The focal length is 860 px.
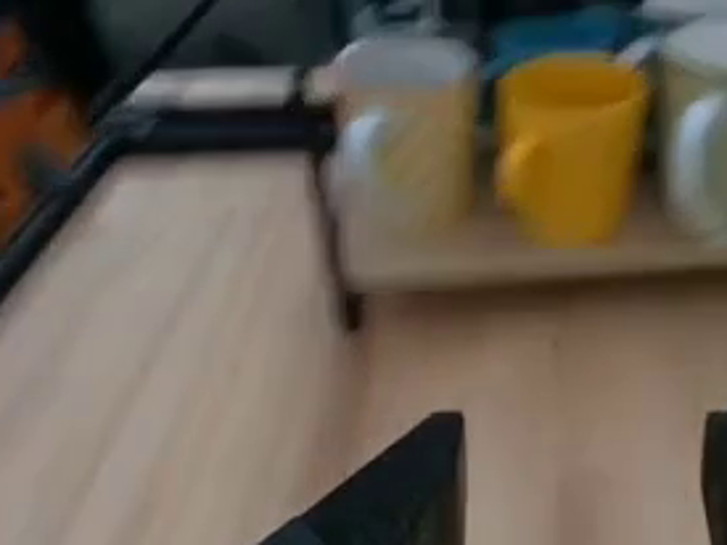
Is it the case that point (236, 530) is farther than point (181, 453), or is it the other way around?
point (181, 453)

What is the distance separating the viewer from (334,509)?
78mm

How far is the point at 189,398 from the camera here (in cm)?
54.7

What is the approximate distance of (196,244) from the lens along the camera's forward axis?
27.44 inches

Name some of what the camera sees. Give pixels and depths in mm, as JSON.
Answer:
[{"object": "mugs", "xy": [569, 141], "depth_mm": 492}, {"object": "tray", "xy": [649, 247], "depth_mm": 534}]

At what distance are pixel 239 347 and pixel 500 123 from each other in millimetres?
223

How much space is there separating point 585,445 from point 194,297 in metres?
0.31

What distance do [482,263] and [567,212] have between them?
0.207 ft

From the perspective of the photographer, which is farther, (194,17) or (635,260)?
(194,17)

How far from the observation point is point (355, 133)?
0.53 metres

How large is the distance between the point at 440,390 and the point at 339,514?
1.471ft

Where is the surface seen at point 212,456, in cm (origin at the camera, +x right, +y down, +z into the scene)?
(-8.2, 10.4, 50.2)

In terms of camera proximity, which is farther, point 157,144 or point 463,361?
point 157,144

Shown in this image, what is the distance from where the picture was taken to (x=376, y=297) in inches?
23.87

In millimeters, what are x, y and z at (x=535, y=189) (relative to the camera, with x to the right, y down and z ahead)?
(105, -51, 513)

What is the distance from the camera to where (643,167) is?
60.8 centimetres

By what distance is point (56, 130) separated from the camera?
277.9 centimetres

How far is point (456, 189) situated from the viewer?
0.55 meters
